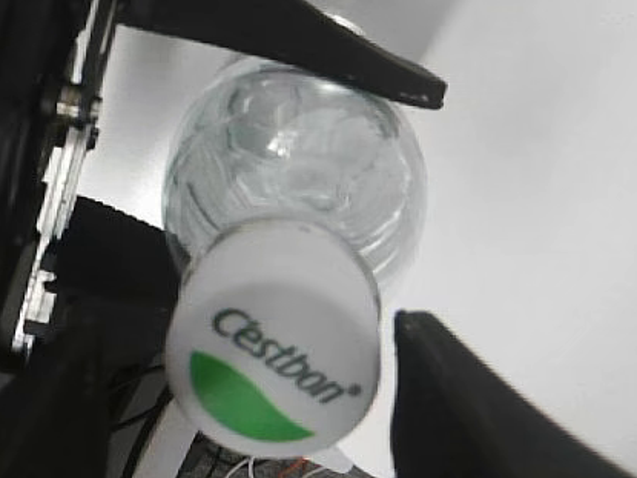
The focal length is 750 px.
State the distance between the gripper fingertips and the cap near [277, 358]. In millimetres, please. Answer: 21 mm
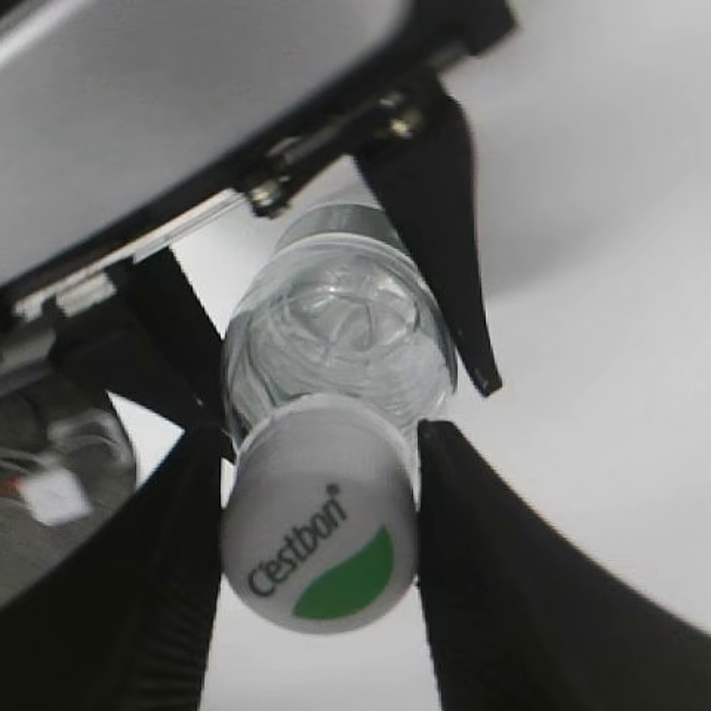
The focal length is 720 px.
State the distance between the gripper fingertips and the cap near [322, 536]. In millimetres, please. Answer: 17 mm
